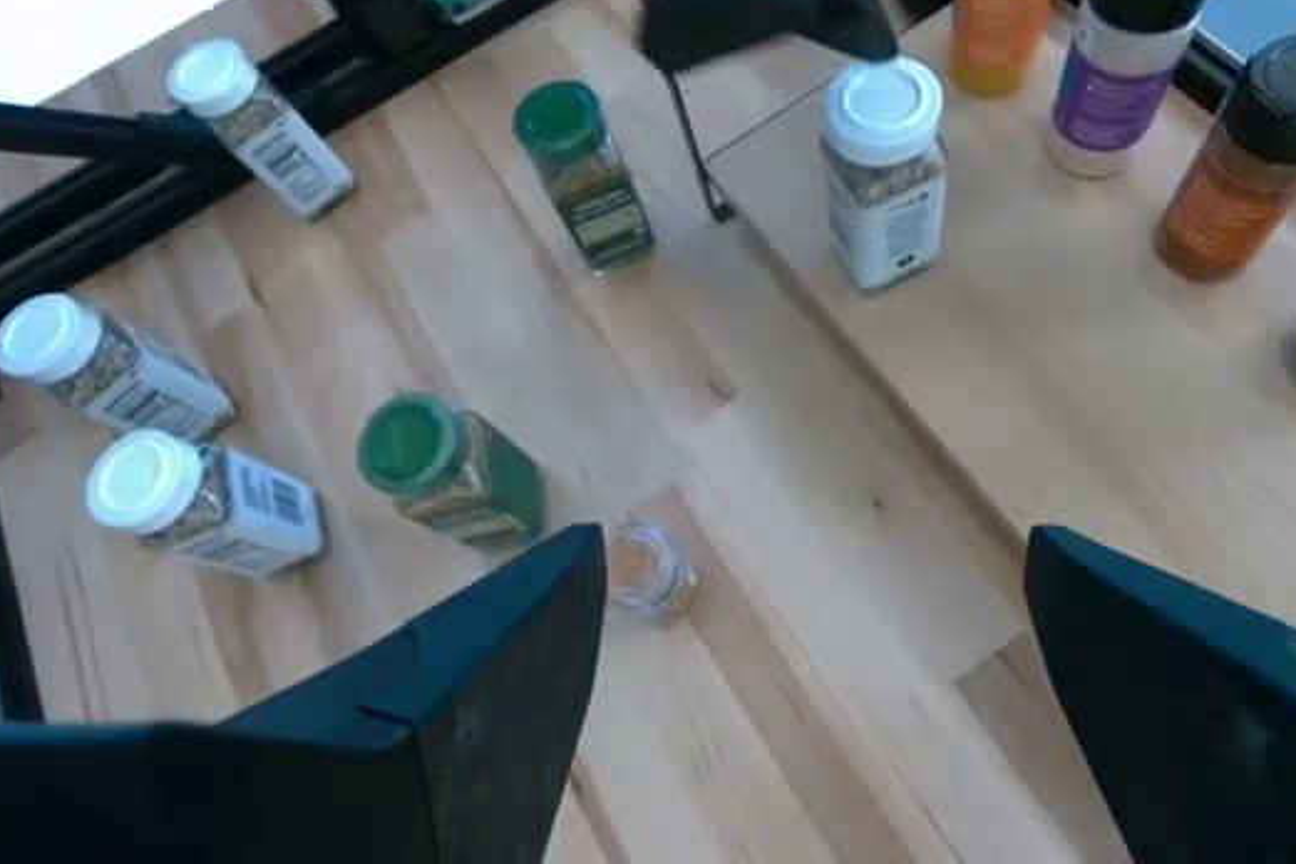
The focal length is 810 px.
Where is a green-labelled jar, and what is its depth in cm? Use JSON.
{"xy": [445, 465], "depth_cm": 32.9}
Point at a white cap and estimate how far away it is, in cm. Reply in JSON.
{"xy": [887, 95], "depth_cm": 30.8}
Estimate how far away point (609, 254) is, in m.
0.463
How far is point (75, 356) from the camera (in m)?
0.392
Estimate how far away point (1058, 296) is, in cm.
38.3
